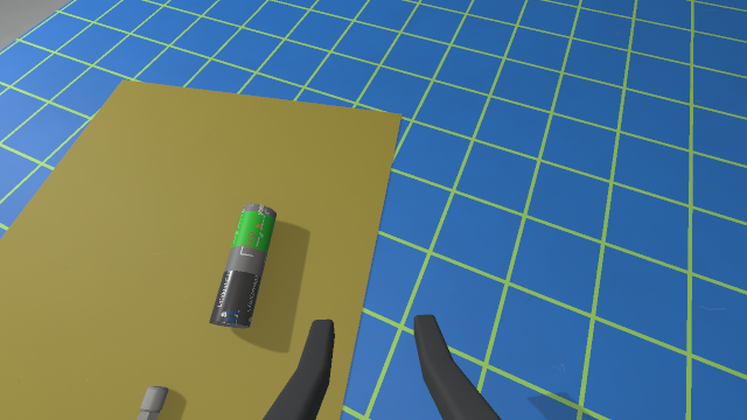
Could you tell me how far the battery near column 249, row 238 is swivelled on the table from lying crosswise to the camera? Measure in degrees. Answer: 85°.
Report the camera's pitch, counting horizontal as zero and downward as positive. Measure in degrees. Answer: 63°.
